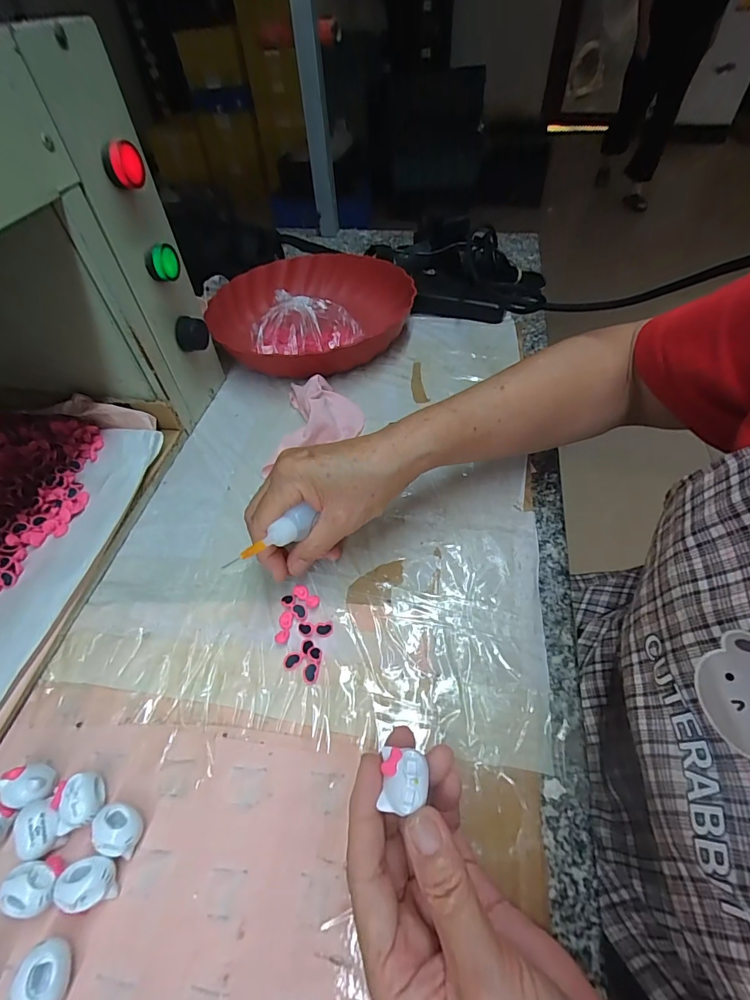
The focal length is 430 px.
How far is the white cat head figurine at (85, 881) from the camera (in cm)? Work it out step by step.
Endpoints: (53, 888), (118, 888)
True size ~ 3.3 cm
Size in pixels = 118 - 53 = 65 px
Depth = focal length * true size / size in pixels = 430 * 3.3 / 65 = 21.8 cm
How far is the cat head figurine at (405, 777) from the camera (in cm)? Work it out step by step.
Endpoints: (402, 748), (402, 817)
True size ~ 3.1 cm
Size in pixels = 817 - 748 = 69 px
Depth = focal length * true size / size in pixels = 430 * 3.1 / 69 = 19.3 cm
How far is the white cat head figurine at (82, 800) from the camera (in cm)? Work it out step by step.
Endpoints: (78, 772), (78, 828)
True size ~ 3.1 cm
Size in pixels = 828 - 772 = 56 px
Depth = focal length * true size / size in pixels = 430 * 3.1 / 56 = 23.8 cm
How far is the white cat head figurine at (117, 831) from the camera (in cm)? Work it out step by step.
Endpoints: (118, 802), (118, 859)
True size ~ 3.0 cm
Size in pixels = 859 - 802 = 57 px
Depth = focal length * true size / size in pixels = 430 * 3.0 / 57 = 22.6 cm
